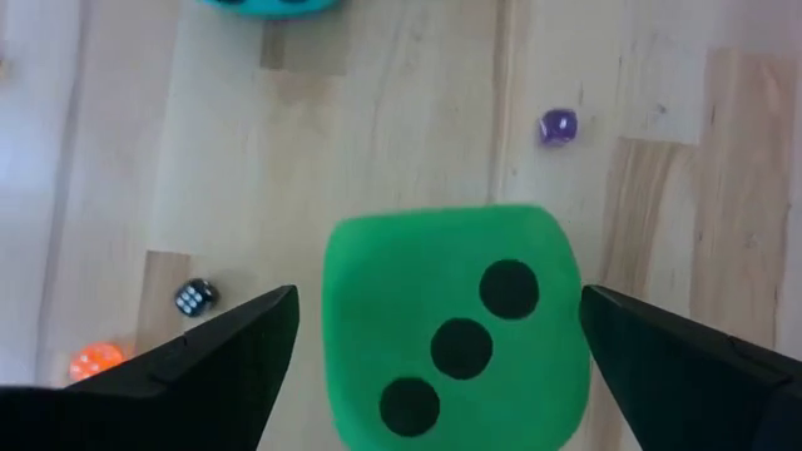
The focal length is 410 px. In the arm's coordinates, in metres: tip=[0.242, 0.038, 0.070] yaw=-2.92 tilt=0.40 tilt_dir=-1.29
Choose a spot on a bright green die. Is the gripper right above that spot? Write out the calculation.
Bright green die: at (458, 358)
Where the gripper would land: (441, 298)
Error right in the image ~ 0.005 m
Error up in the image ~ -0.016 m
Image right, in the arm's axes = (cos(yaw), sin(yaw)) = (cos(-2.92), sin(-2.92)) = (-0.976, -0.220)
Image up, in the arm's axes = (-sin(yaw), cos(yaw)) = (0.220, -0.976)
Move = error right * image right + error up * image up = 0.005 * (-0.976, -0.220) + (-0.016) * (0.220, -0.976) = (-0.008, 0.015) m
Goal = tip + move = (0.242, 0.038) + (-0.008, 0.015) = (0.234, 0.053) m
Length of the move = sqrt((-0.008)**2 + 0.015**2) = 0.017 m
Lined up (within 0.02 m)? 0.017 < 0.02, so yes
